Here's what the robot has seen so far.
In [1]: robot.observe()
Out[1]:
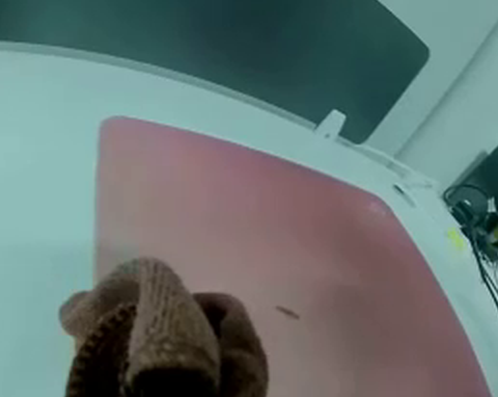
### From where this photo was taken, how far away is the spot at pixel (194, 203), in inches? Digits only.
9.1

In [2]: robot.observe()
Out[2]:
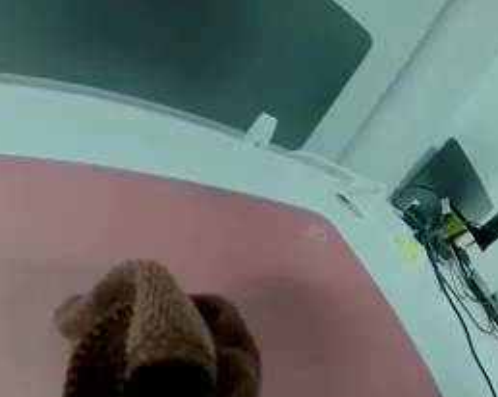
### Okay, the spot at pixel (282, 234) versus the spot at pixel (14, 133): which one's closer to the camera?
spot at pixel (14, 133)

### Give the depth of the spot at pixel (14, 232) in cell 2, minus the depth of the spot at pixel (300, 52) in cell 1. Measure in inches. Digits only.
-13.9

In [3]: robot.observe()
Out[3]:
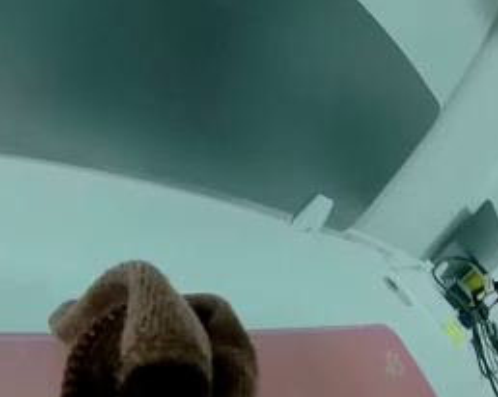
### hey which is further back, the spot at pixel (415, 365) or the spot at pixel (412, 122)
spot at pixel (412, 122)

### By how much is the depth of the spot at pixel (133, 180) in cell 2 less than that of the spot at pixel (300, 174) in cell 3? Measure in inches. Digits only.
4.9

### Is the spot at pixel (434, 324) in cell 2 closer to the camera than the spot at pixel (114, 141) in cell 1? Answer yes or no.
no

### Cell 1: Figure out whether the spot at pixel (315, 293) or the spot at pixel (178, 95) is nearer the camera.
spot at pixel (315, 293)

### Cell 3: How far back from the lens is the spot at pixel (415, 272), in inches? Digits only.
21.7

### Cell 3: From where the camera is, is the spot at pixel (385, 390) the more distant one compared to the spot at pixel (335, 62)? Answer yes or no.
no

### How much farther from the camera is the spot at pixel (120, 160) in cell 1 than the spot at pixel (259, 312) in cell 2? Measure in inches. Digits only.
1.5

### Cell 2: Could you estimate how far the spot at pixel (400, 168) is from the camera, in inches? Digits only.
34.7

